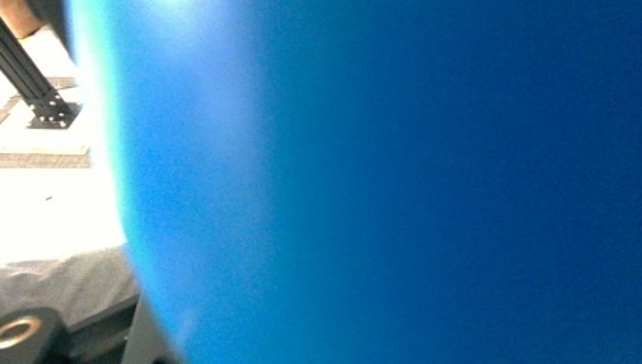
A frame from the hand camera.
1. Find the distance between the surface at [67, 196] and the surface at [26, 153]. Report lengths in centimeters.
26.4 cm
2. What distance is there between the surface at [40, 41] and the surface at [47, 103], in centimeters?
74.9 cm
3. Depth to the surface at [26, 153], please. Report lengths in centimeters.
103.8 cm
